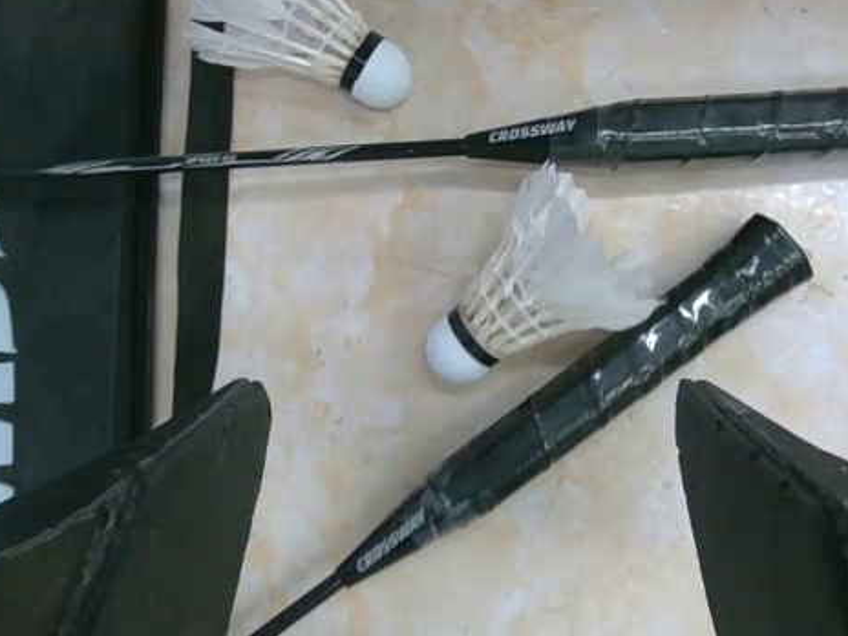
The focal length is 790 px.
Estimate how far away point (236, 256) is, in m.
0.33
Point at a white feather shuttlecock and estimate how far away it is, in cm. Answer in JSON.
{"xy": [551, 289], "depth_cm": 26.5}
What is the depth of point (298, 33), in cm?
30.2
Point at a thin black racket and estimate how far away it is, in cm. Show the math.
Location: (755, 267)
Endpoints: (484, 429), (524, 484)
Apparent size = √((524 - 484)² + (484 - 429)²) = 68 px
Actual size ≈ 2.4 cm
Distance from the camera = focal length × actual size / apparent size = 790 × 2.4 / 68 = 27.9 cm
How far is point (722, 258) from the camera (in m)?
0.28
